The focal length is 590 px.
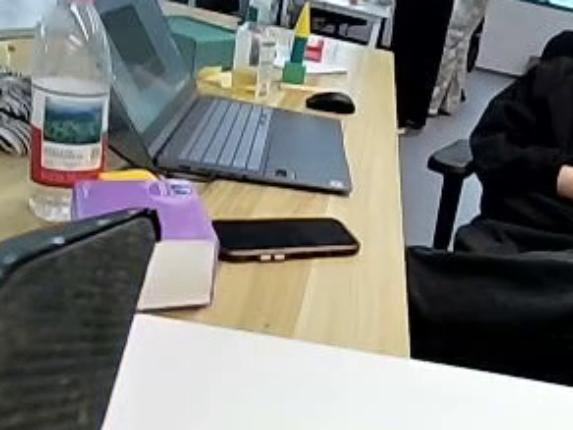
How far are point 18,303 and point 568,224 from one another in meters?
1.058

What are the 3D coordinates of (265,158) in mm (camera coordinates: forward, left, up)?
(878, 28, 83)

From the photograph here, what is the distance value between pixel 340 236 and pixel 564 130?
632 millimetres

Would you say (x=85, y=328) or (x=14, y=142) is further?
(x=14, y=142)

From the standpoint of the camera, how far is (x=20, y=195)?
67.5 cm

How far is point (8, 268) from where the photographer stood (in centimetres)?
7.1

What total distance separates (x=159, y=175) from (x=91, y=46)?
0.212 m

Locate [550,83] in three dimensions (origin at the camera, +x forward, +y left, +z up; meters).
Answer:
(1.097, -0.515, 0.259)

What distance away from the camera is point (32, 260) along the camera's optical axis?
0.074 m

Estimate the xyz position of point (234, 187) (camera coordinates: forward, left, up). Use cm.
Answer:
(77.8, 6.4, 3.6)

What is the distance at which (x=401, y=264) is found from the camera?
66.1 cm

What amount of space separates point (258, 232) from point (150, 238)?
549 mm

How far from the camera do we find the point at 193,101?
1062 millimetres

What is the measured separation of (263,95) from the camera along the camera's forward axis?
48.07 inches

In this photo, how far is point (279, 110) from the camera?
1127mm

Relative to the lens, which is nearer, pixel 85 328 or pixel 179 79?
pixel 85 328

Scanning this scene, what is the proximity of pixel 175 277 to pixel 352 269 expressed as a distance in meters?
0.202

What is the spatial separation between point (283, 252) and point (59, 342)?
0.549 m

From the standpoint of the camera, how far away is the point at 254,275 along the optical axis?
23.20 inches

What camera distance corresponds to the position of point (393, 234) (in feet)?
2.405
